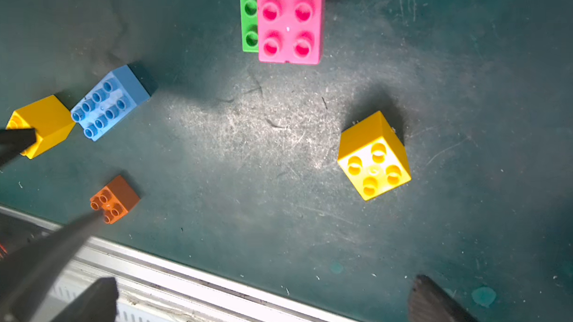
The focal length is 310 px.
**Question:** How long is the blue brick at (118, 93), measured along its longest visible side (cm)?
**Answer:** 6.4

**Question:** the depth at the yellow brick at (373, 161) (cm)?
**Answer:** 18.8

